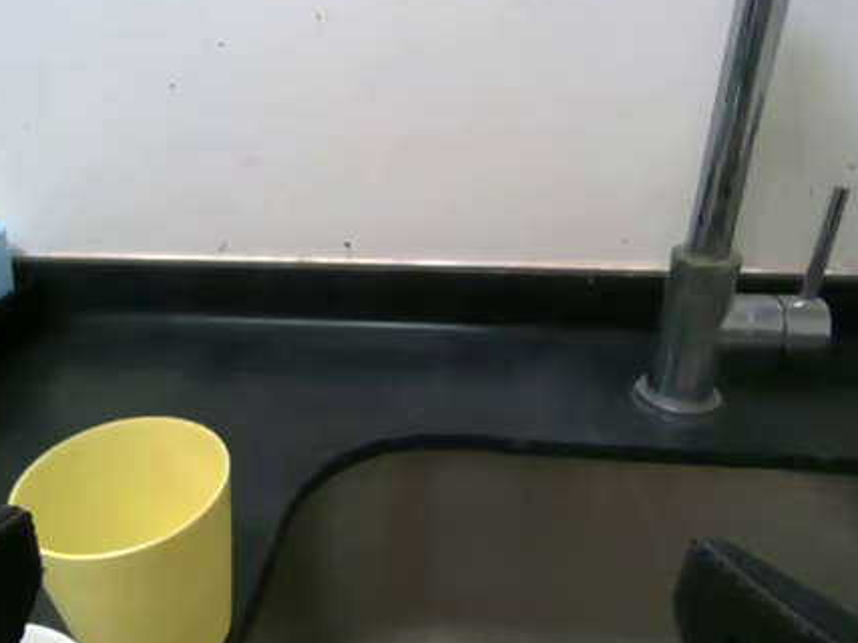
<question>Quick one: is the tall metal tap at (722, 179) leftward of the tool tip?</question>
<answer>No</answer>
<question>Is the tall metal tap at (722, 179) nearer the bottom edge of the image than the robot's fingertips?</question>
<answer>No</answer>
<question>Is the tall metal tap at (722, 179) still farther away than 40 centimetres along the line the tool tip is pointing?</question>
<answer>No</answer>
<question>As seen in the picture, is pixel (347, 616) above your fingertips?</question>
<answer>No</answer>
